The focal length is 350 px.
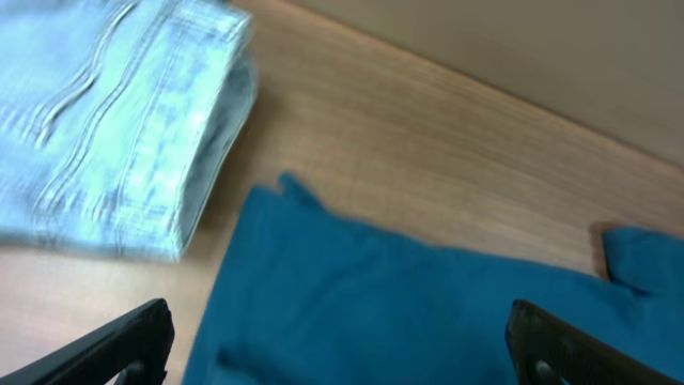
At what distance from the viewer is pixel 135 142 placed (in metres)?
0.233

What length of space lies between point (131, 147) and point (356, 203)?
200 millimetres

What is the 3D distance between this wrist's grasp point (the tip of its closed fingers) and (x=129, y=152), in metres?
0.207

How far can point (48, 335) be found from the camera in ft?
0.870

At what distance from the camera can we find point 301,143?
350 mm

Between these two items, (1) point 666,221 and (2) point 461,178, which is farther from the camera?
(1) point 666,221

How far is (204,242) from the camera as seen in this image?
307mm

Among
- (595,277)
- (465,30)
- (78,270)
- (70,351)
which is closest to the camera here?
(70,351)

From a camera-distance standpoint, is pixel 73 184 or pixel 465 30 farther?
pixel 465 30

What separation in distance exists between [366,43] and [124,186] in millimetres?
292

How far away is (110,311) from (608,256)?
51.8cm

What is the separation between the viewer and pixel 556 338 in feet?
0.243

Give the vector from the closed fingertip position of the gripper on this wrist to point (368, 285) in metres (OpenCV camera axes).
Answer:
(0.026, 0.054, 0.239)

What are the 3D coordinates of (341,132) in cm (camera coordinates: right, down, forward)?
(-0.1, -6.4, 36.4)

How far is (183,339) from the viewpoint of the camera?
28.6cm

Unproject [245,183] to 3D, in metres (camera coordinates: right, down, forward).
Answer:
(-0.092, -0.009, 0.328)

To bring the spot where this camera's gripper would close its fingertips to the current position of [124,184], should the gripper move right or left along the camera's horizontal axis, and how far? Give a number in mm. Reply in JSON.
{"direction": "left", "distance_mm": 145}

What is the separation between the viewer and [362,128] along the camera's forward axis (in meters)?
0.371

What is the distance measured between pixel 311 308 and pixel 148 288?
5.50 inches

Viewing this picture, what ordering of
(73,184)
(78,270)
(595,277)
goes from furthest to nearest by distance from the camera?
(595,277)
(78,270)
(73,184)

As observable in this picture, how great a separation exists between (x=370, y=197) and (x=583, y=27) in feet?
0.826

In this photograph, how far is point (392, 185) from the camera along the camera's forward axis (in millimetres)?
364

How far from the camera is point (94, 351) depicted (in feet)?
0.217

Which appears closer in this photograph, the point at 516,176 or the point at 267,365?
the point at 267,365

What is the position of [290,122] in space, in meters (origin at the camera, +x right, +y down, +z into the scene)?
(-0.053, -0.072, 0.353)

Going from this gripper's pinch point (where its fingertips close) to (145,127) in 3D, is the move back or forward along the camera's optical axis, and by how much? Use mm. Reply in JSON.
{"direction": "forward", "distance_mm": 139}

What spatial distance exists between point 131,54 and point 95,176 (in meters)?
0.092
